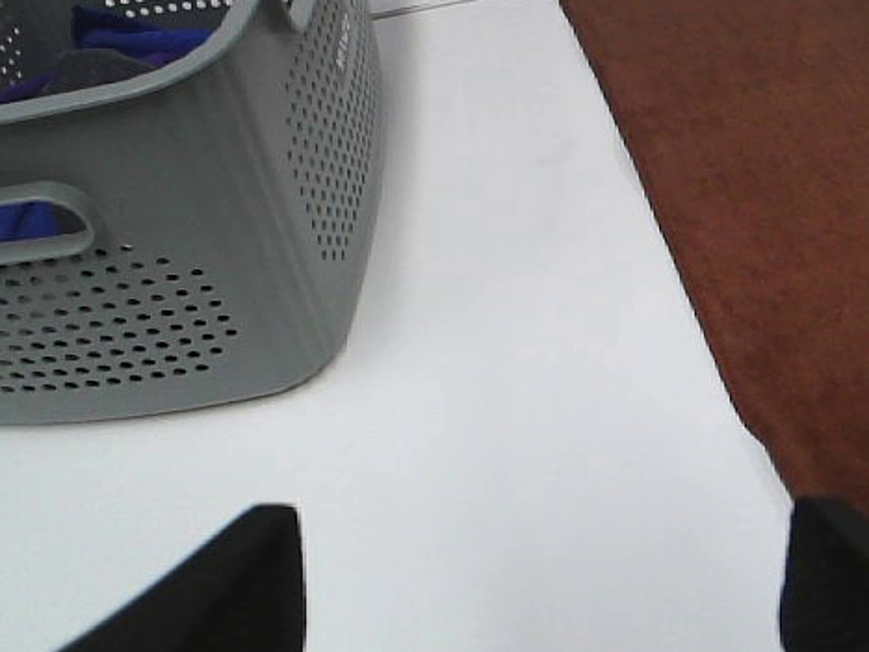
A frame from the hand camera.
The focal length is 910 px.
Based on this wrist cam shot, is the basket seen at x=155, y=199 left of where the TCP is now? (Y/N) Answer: Y
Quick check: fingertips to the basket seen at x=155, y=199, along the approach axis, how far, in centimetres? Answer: 24.8
